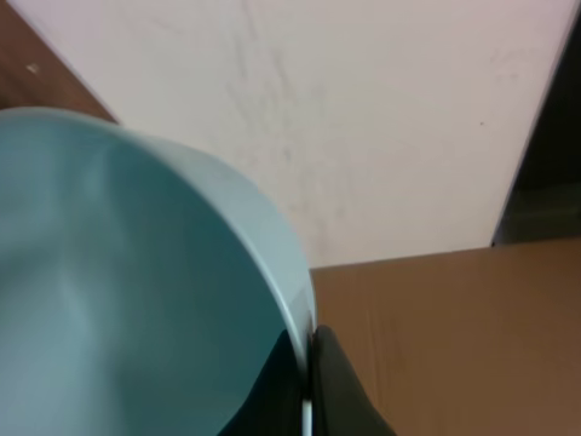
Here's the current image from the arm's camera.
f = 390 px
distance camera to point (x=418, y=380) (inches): 19.6
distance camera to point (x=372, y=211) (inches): 19.0
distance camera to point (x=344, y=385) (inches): 2.6
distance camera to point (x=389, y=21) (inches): 10.6
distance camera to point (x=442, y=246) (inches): 22.4
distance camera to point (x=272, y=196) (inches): 17.8
